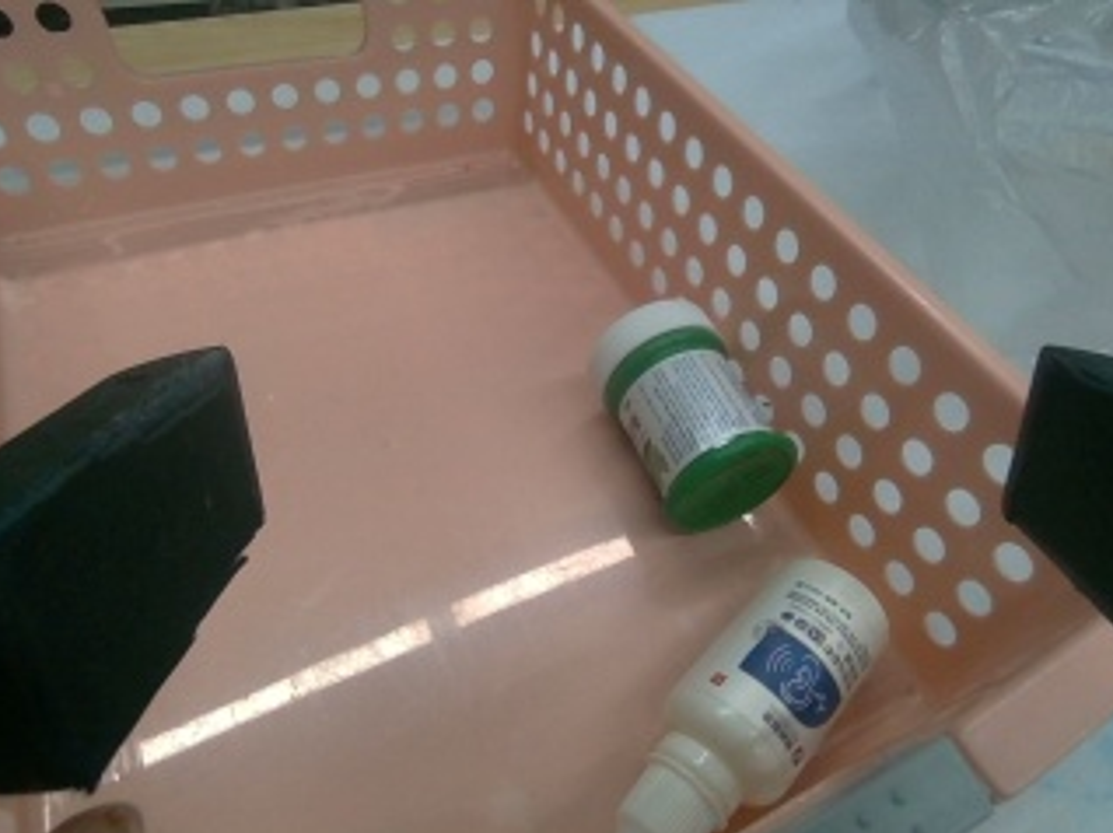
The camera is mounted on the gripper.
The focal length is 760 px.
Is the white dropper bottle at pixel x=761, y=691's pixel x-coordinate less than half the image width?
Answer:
No.
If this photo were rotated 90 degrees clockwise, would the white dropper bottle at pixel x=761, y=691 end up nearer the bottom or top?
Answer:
Bottom.
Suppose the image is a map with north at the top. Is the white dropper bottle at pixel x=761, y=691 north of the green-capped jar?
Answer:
No.
